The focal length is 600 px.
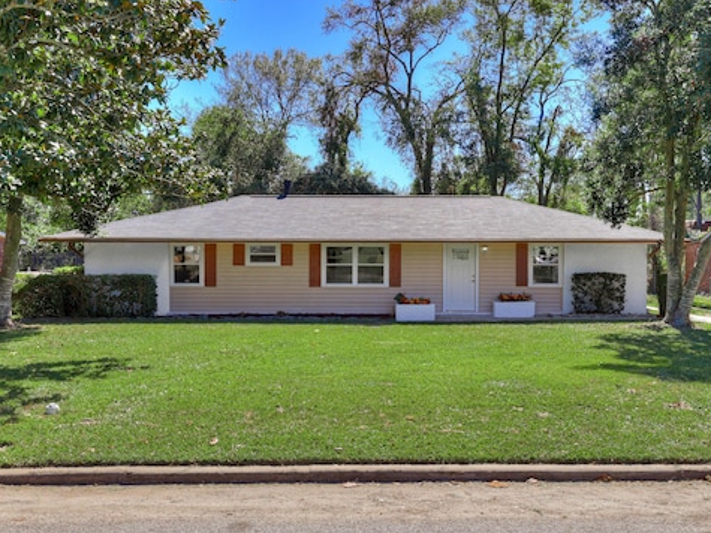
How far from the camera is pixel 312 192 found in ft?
109

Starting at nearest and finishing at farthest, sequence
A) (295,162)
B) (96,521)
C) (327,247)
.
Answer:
1. (96,521)
2. (327,247)
3. (295,162)

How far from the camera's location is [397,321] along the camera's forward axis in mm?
16295

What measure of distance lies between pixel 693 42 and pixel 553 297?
26.2 ft

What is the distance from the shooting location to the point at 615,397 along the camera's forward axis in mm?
6924

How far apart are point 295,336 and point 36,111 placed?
6.79 metres

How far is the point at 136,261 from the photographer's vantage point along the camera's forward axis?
17.9 meters

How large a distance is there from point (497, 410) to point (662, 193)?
15.0m

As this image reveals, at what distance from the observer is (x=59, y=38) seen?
688 centimetres

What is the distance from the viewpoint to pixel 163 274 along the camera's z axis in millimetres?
17899

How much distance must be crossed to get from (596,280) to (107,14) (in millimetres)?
14257

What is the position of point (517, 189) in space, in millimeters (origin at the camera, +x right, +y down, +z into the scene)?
(9850, -4689, 35971)

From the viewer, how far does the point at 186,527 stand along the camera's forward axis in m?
4.20

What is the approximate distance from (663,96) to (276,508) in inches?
470

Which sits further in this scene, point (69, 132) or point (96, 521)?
point (69, 132)

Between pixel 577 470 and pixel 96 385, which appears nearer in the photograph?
pixel 577 470

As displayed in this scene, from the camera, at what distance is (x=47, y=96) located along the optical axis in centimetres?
814

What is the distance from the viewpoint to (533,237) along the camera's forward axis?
16604 mm

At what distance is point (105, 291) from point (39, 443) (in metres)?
12.0

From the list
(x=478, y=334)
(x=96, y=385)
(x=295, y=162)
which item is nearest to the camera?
(x=96, y=385)

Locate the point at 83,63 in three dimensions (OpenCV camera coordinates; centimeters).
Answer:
(-346, -259, 801)

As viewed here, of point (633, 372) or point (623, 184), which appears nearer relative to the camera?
point (633, 372)

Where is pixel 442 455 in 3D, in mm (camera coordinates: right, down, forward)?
(761, 1654, 5199)
